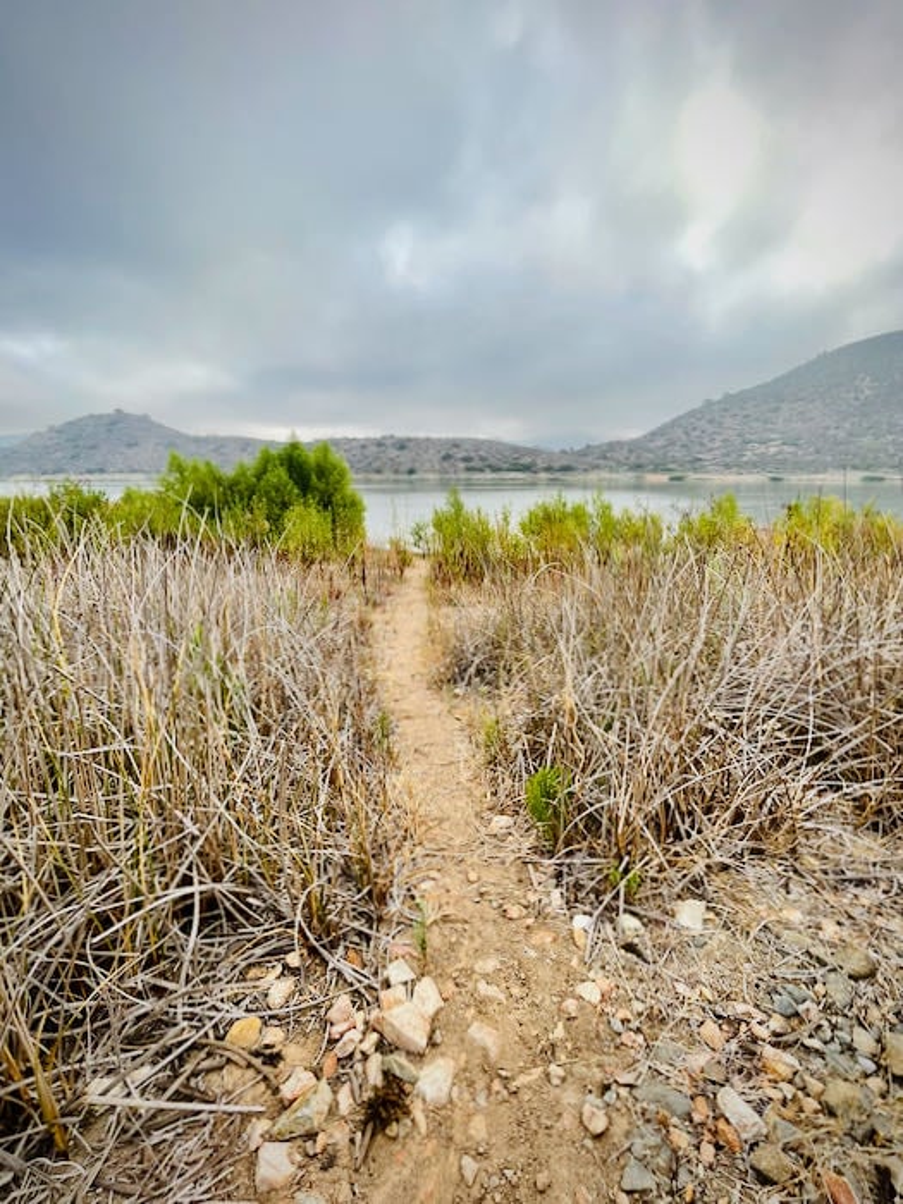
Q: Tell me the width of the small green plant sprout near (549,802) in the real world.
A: roughly 15.6 centimeters
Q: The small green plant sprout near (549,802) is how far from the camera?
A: That's 247.4 centimeters.
